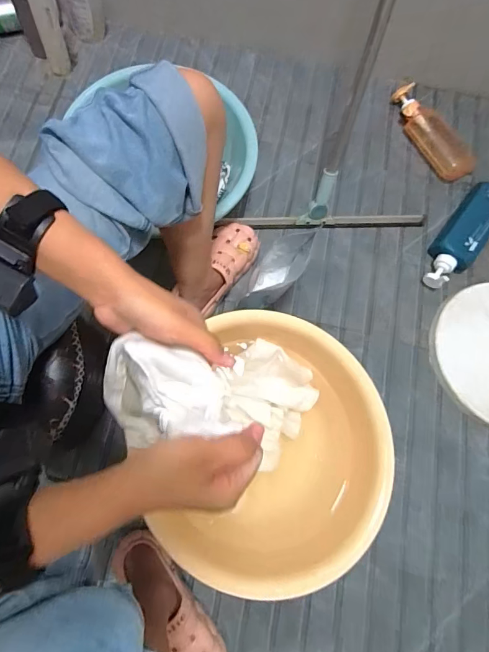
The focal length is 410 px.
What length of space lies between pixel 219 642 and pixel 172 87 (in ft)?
2.627

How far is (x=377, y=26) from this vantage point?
59.1cm

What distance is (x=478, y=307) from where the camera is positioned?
886 mm

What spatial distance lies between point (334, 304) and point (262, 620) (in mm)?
559

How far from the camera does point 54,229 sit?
295 mm

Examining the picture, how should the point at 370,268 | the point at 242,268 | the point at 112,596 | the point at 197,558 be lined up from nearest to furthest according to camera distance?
the point at 112,596 → the point at 197,558 → the point at 242,268 → the point at 370,268

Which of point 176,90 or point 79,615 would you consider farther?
point 176,90

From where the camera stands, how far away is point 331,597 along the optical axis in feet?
2.537

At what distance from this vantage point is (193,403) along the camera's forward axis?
35.3 cm

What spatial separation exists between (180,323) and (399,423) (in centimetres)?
66.0

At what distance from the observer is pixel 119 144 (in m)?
0.413

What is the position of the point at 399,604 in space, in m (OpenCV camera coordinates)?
(0.238, 0.441, 0.783)

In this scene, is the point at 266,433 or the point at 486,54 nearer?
the point at 266,433

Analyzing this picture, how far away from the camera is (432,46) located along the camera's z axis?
3.068ft

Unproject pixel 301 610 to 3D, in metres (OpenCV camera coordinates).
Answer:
(0.080, 0.454, 0.763)

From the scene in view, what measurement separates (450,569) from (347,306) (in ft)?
1.530

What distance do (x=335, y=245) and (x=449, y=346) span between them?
288 mm

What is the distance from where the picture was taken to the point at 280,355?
0.606 metres

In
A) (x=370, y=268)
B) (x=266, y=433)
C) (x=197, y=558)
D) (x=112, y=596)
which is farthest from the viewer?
(x=370, y=268)

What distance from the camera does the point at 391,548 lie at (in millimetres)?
791

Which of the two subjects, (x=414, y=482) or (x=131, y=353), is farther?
(x=414, y=482)

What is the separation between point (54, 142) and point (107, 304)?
8.83 inches

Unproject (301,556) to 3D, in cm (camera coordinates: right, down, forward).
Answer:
(5.6, 25.3, 52.0)
